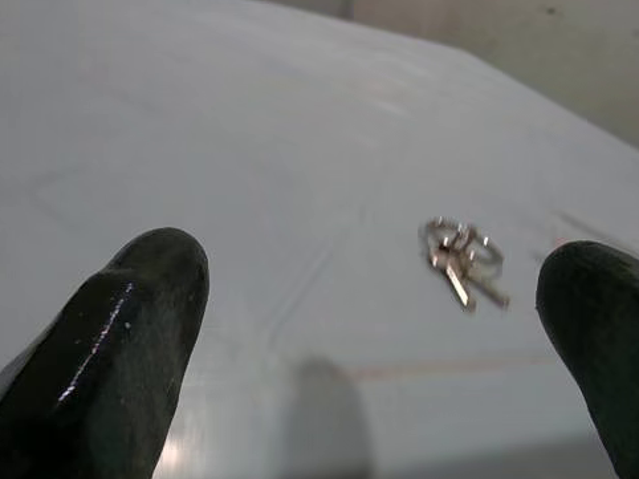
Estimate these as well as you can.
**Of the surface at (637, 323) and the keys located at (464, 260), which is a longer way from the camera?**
keys located at (464, 260)

